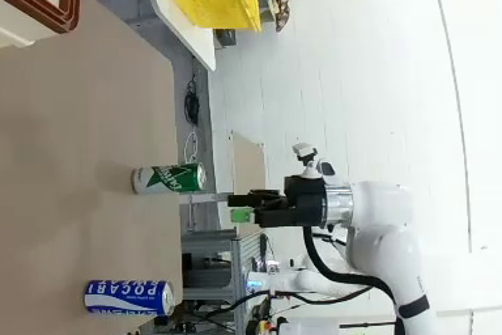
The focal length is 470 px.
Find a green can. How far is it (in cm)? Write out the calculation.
Pixel: (167, 177)
Opposite edges: (129, 179), (204, 177)
Apparent span = √((204 - 129)² + (179 - 177)²) = 75 px
Real span ≈ 14.3 cm
Distance from the camera = focal length × real span / apparent span = 470 × 14.3 / 75 = 89.6 cm
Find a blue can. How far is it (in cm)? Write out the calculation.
Pixel: (128, 296)
Opposite edges: (84, 298), (173, 298)
Apparent span = 173 - 84 = 89 px
Real span ≈ 13.7 cm
Distance from the camera = focal length × real span / apparent span = 470 × 13.7 / 89 = 72.3 cm
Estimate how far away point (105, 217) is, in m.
0.78
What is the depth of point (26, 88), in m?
0.59
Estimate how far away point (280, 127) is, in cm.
460.3
